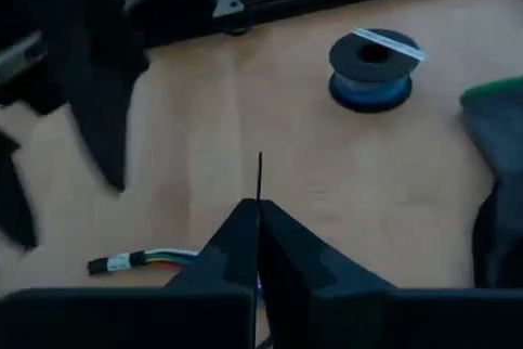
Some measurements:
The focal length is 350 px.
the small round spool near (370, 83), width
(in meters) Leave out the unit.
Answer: 0.069
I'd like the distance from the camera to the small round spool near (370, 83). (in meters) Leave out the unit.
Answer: 0.265
